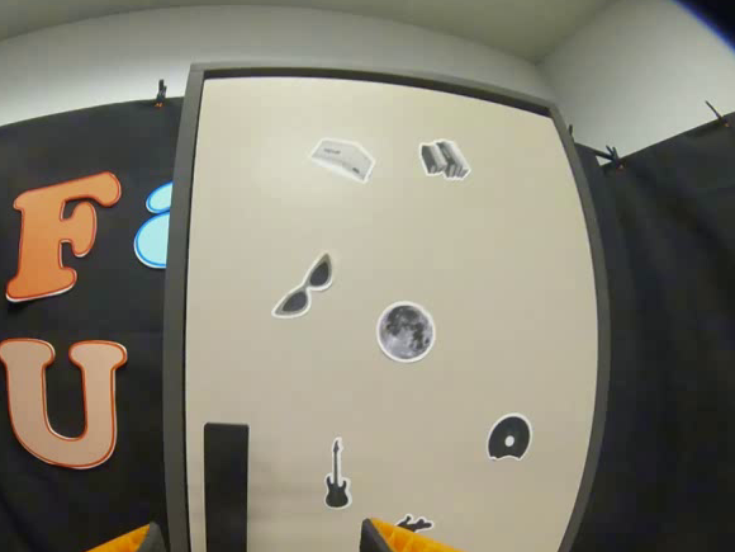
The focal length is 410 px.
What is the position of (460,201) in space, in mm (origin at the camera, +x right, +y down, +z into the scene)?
(78, -72, 333)

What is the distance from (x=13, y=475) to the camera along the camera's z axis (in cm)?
48.6

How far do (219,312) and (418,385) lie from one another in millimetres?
153

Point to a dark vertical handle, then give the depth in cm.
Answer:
(226, 501), 23.2 cm

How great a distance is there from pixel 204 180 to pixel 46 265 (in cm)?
59.2

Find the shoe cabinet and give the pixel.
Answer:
(390, 264)

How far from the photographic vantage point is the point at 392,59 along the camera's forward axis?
117.6 centimetres

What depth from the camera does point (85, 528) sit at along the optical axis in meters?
0.50

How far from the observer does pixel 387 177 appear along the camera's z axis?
1.065 feet

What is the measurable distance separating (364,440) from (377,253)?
15.4 centimetres

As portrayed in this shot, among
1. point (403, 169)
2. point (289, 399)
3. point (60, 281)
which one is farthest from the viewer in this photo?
point (60, 281)

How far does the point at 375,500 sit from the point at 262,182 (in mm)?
284

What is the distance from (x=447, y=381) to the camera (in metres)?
0.29

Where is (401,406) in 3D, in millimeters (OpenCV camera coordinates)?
(27, 104, 282)

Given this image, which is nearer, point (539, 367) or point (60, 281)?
point (539, 367)

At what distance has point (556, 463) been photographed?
299 millimetres

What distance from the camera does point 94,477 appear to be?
542mm

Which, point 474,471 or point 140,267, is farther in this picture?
point 140,267

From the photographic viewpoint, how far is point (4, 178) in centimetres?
66.2
